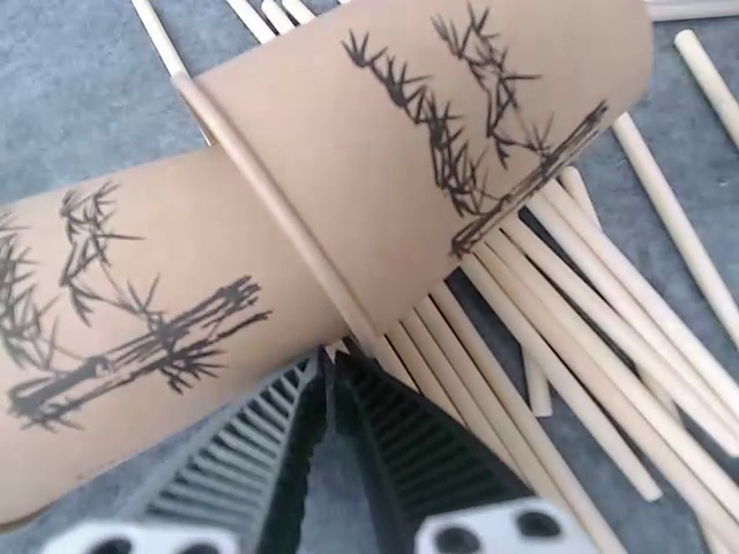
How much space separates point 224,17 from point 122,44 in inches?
1.50

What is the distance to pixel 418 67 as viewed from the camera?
0.09m

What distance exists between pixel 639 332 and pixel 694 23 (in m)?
0.10

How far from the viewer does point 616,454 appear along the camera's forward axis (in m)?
0.14

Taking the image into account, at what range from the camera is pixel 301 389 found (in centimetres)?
10.5

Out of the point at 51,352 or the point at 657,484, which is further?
the point at 657,484

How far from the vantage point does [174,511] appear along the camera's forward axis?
78 mm

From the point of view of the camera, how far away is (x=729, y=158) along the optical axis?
0.507 ft

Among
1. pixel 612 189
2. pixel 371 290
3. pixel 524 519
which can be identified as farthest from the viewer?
pixel 612 189

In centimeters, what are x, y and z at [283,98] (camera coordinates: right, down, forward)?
(-1.5, -3.1, 9.1)

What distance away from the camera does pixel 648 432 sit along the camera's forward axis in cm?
13.6

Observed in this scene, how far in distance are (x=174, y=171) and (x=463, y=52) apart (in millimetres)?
58

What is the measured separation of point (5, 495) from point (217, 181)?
69 mm

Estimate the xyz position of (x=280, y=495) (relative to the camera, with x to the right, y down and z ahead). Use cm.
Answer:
(-1.4, 3.5, 8.3)

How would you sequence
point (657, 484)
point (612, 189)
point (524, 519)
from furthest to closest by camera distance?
point (612, 189) → point (657, 484) → point (524, 519)

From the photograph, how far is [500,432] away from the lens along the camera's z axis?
14.1 centimetres

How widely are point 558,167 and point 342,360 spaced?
6.5 cm

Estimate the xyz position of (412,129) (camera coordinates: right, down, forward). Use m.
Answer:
(0.008, -0.027, 0.093)

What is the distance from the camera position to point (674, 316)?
14.3 cm

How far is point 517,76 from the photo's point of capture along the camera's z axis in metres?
0.10

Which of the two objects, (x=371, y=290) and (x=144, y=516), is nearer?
(x=144, y=516)

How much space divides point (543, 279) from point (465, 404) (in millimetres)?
42

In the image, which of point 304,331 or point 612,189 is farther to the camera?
point 612,189
